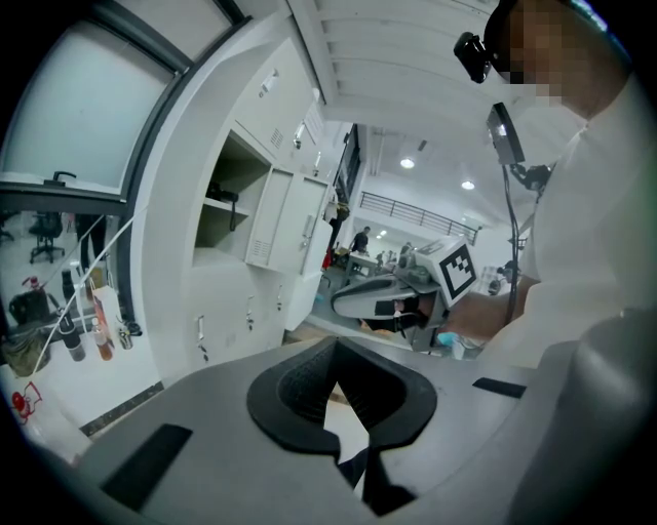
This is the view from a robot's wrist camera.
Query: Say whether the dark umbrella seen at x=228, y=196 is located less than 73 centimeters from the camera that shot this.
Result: Yep.
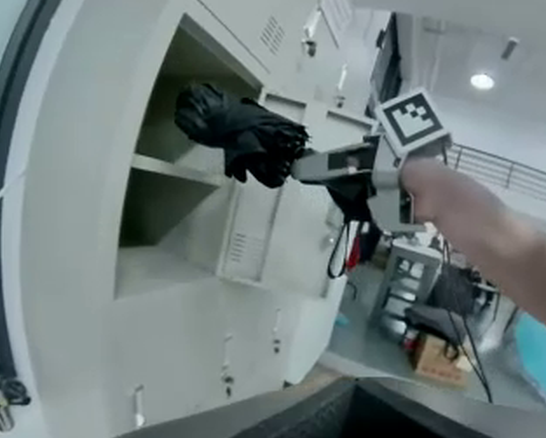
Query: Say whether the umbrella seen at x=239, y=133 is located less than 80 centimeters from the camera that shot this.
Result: Yep.
